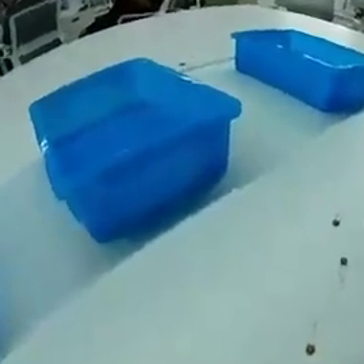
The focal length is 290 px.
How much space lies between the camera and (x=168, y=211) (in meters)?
0.191

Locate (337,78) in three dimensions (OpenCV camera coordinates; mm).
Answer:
(145, -114, 245)

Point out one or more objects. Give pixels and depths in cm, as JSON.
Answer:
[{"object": "white table", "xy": [213, 311], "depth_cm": 13.6}]

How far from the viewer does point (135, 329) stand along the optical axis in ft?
0.441

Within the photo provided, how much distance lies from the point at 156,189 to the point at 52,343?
4.39 inches

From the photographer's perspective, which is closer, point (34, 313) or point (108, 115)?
point (34, 313)

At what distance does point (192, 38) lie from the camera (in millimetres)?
536

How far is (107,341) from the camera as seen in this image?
13.1 cm

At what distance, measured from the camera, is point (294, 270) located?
0.481ft

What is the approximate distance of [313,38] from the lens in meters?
0.346

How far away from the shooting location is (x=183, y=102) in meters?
0.232

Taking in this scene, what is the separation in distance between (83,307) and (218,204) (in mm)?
109

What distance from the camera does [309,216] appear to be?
17.5 cm

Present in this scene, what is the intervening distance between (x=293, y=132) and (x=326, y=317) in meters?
0.176

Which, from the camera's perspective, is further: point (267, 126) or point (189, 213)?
point (267, 126)

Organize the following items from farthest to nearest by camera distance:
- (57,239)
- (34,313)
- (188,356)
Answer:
(57,239)
(34,313)
(188,356)

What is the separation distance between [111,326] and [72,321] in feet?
0.087

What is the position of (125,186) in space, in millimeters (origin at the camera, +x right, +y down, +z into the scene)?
(-33, 1, 163)
